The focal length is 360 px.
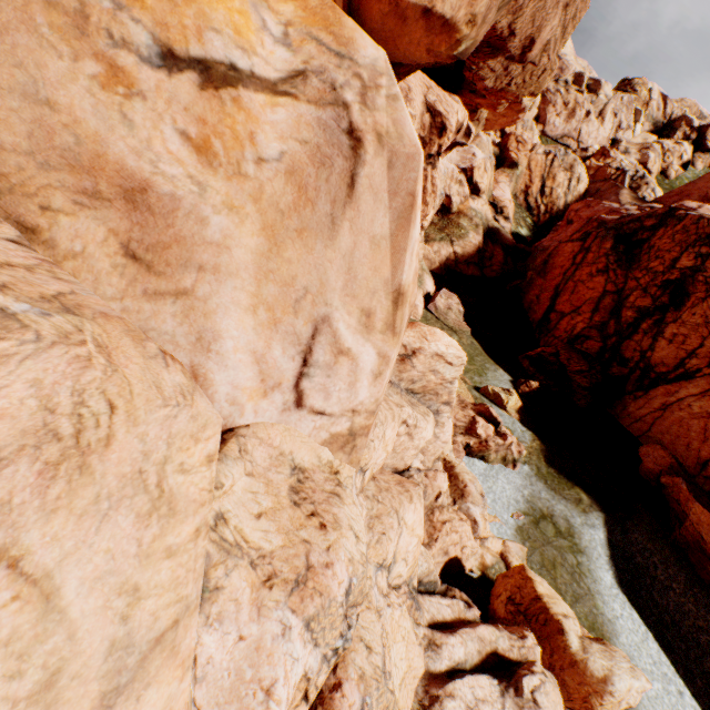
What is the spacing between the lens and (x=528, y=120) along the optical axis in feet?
159

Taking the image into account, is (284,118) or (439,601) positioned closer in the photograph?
(284,118)

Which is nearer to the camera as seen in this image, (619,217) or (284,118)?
(284,118)

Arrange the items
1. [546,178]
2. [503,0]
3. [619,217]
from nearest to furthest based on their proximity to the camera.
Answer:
[503,0] < [619,217] < [546,178]

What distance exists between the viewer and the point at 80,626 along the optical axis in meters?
1.75

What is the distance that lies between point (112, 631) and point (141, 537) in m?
0.44

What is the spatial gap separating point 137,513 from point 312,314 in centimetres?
256

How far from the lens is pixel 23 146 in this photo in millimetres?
3520

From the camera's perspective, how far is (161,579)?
83.7 inches

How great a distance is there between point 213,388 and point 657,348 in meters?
25.8

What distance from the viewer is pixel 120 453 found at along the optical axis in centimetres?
225

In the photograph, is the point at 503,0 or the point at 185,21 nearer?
the point at 185,21

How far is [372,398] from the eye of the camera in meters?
4.57

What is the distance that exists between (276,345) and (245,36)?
327 cm

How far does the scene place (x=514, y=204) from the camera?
4294 cm

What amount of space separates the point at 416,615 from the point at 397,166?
21.8 ft

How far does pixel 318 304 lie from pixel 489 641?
6.30m

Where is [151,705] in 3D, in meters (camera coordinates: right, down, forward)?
(-1.10, 1.89, 1.91)

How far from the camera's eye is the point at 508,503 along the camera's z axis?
15195 mm

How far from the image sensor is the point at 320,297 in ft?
13.5

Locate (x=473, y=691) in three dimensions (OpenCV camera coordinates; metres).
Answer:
(1.65, 4.71, 4.96)

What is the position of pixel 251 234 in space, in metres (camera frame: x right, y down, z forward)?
(-1.12, -1.30, 3.84)

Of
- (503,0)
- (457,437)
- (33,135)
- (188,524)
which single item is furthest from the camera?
(457,437)
